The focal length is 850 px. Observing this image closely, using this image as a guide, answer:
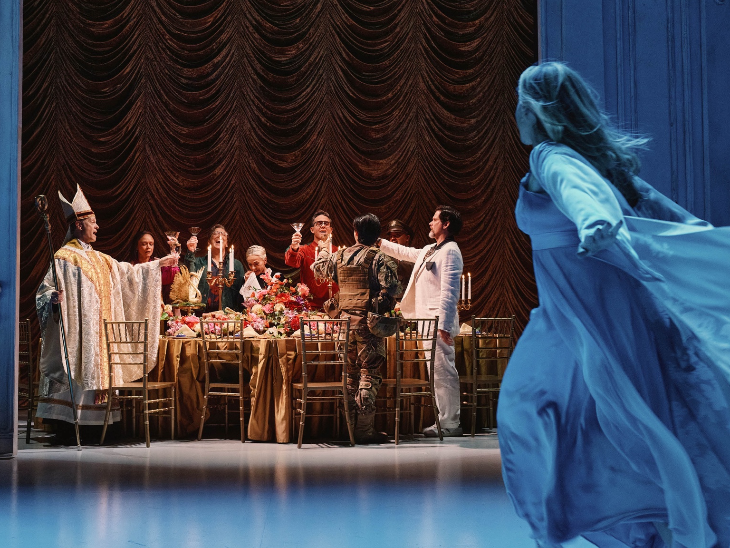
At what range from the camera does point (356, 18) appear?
999 cm

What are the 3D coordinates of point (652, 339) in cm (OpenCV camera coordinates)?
(80, 18, 238)

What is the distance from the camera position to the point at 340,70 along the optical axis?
32.8 feet

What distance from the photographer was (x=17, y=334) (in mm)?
5410

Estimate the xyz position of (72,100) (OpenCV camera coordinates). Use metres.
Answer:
(-3.29, -1.95, 9.59)

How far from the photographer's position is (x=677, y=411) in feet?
7.72

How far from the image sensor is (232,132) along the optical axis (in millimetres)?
9973

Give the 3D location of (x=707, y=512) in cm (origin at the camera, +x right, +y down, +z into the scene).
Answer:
(91, 63, 227)

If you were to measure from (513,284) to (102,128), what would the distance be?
16.7ft

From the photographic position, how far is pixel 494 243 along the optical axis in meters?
10.1

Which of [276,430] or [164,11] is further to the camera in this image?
[164,11]

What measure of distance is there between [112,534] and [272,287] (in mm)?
3859

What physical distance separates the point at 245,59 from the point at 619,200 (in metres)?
8.13

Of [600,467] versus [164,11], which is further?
[164,11]

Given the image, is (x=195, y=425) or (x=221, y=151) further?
(x=221, y=151)

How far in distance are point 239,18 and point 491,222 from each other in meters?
3.78

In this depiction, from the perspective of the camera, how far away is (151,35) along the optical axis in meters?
9.79

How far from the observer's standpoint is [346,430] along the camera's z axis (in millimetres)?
6683

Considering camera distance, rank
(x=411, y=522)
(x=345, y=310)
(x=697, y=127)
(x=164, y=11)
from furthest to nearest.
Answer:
(x=164, y=11) → (x=345, y=310) → (x=697, y=127) → (x=411, y=522)

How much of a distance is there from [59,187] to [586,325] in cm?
843

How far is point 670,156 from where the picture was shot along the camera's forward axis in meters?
5.08

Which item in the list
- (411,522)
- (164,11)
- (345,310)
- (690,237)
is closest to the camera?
(690,237)

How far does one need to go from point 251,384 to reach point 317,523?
307cm
